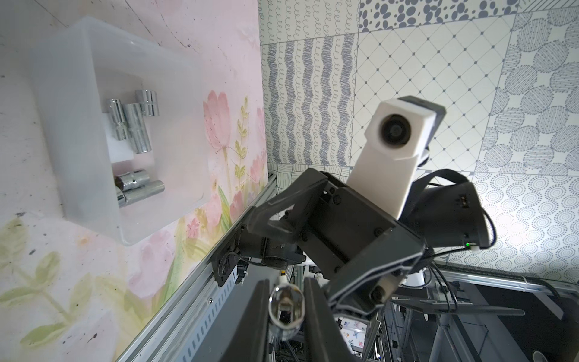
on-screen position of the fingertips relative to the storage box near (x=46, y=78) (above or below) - Below.
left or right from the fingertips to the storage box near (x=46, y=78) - Left.
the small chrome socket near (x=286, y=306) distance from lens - 0.08m.
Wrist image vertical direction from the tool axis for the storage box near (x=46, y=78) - Up.
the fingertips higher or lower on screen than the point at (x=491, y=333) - Higher.
